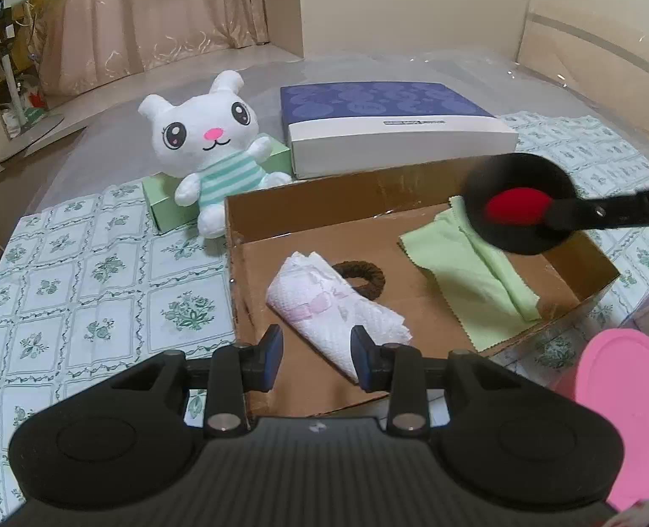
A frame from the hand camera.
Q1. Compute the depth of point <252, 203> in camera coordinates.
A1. ~29.5 cm

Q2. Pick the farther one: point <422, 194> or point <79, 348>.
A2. Point <422, 194>

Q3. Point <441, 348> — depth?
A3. ~24.2 cm

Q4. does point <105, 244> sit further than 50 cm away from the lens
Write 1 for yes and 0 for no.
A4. 0

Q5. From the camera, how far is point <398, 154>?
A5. ~40.6 cm

